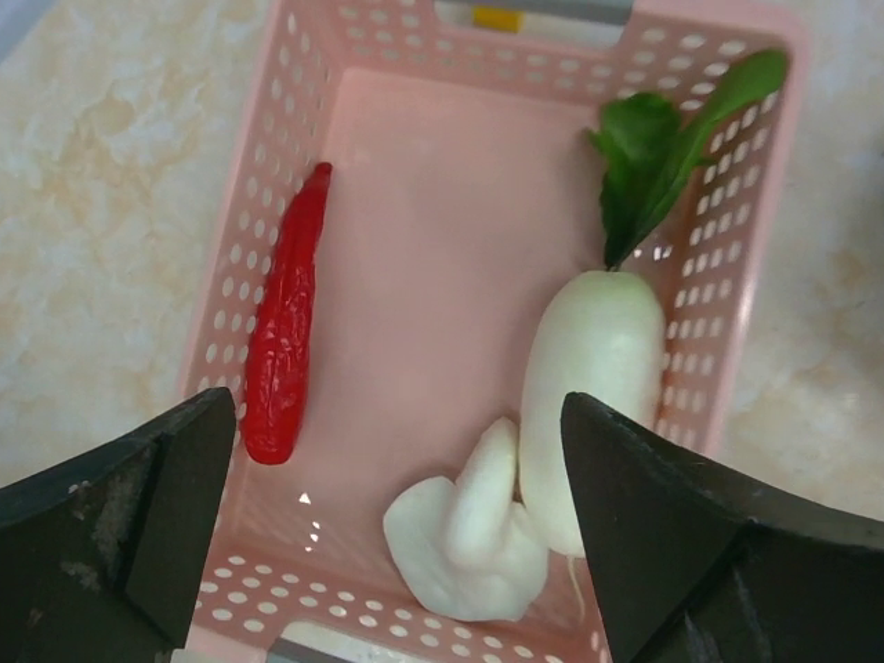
**To push the green leaf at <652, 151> away from the red chili at <274, 369>, which side of the green leaf does my hand go on, right or left, from the camera's view?**
left

**With x increasing rightward, is the step dx from the image centre to the green leaf positive?**
yes

